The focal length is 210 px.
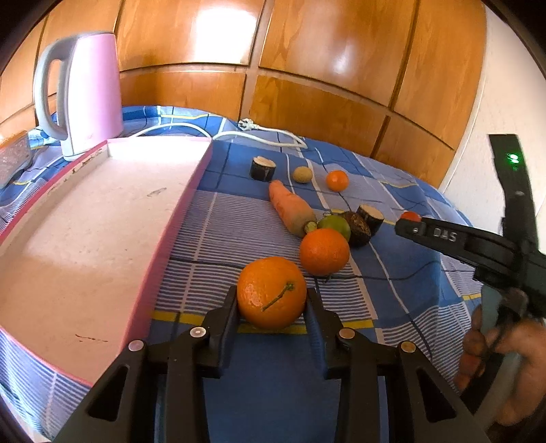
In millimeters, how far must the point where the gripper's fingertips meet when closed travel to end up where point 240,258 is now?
40

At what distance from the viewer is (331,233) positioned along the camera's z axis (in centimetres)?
15.2

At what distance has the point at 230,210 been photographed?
0.204m

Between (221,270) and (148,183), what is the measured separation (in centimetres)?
14.6

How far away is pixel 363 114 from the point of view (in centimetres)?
45.6

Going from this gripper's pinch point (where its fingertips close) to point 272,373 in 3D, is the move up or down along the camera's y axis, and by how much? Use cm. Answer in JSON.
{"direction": "down", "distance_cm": 3.9}

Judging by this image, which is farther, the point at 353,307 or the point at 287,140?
the point at 287,140

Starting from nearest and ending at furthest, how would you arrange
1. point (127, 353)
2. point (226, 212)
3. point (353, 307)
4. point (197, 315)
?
1. point (127, 353)
2. point (197, 315)
3. point (353, 307)
4. point (226, 212)

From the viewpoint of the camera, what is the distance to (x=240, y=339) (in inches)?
4.28

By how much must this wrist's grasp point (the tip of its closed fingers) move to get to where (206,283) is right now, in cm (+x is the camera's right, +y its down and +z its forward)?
(-4.3, -0.4, 0.3)

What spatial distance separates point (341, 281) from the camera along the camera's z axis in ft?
0.531

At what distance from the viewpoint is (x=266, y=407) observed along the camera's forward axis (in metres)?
0.081

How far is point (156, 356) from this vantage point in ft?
0.206

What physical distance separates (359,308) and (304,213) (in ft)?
0.311

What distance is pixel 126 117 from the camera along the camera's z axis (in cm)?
36.6

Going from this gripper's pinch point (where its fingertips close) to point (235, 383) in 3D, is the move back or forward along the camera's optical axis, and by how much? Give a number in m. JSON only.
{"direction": "back", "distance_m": 0.042}

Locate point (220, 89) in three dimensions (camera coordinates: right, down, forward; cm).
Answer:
(-11.9, -34.9, 39.5)

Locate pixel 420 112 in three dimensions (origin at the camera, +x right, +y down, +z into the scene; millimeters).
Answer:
(455, -383, 432)

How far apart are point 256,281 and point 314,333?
3.8cm

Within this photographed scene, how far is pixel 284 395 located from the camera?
0.288 feet

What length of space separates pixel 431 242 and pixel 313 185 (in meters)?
0.211

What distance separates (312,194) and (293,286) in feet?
0.647

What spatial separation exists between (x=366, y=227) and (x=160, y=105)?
1.730 feet

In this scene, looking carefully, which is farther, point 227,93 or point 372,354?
point 227,93

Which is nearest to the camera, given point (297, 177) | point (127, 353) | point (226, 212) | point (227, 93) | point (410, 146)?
point (127, 353)

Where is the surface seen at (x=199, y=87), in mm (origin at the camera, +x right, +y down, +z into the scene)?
(-170, -355, 382)

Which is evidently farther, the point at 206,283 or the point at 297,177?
the point at 297,177
